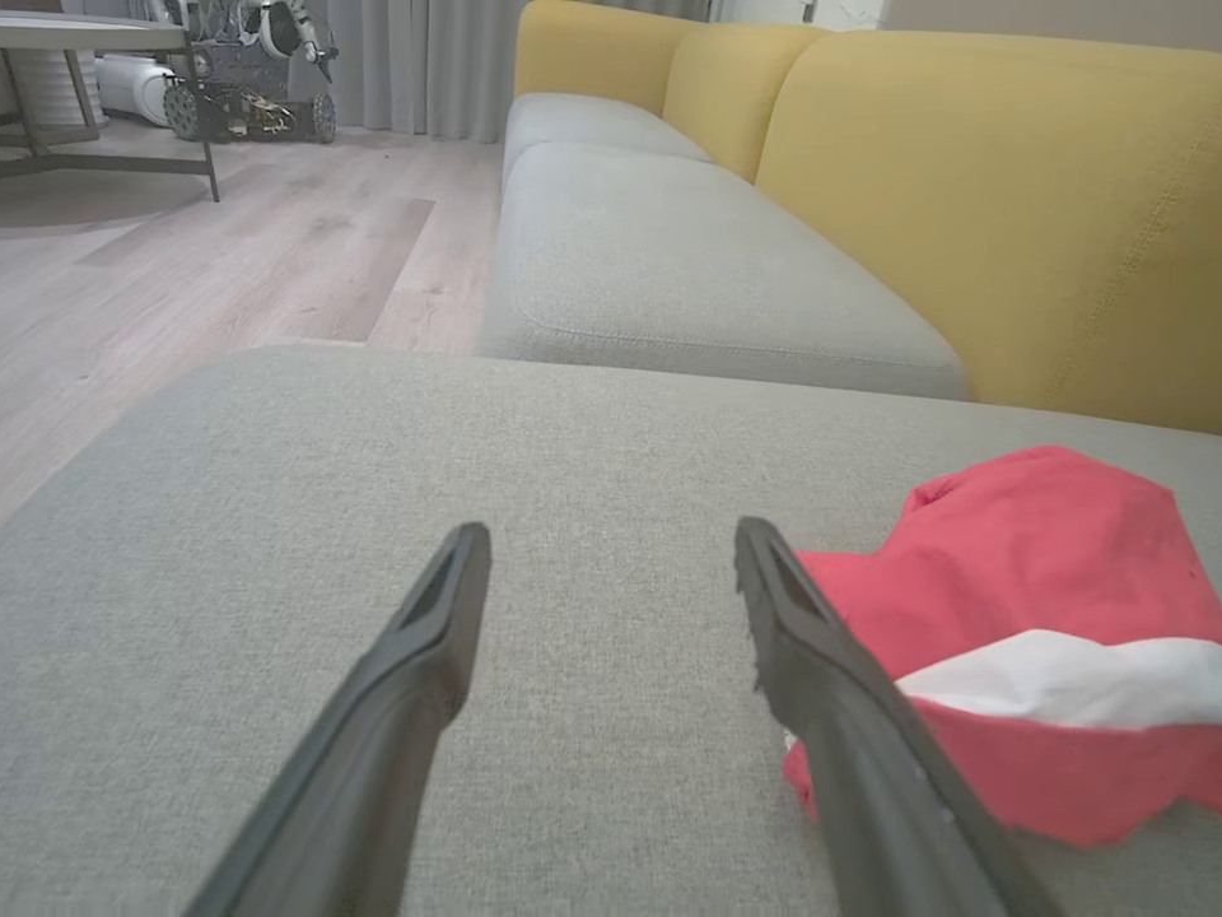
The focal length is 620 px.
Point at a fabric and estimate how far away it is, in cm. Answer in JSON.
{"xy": [661, 271], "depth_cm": 72.7}
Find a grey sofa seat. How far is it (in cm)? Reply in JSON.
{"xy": [38, 762], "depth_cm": 20.1}
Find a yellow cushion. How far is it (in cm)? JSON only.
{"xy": [735, 59], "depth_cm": 173.6}
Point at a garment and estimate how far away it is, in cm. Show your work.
Position in the image: (1034, 613)
Opposite edges: (960, 472), (1131, 830)
Apparent span = sqrt((1131 - 960)^2 + (830 - 472)^2) = 397 px
True span ≈ 13.9 cm
Depth = focal length * true span / apparent span = 620 * 13.9 / 397 = 21.7 cm
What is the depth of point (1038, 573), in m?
0.219
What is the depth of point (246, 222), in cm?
178.6
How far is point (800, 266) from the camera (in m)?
0.822
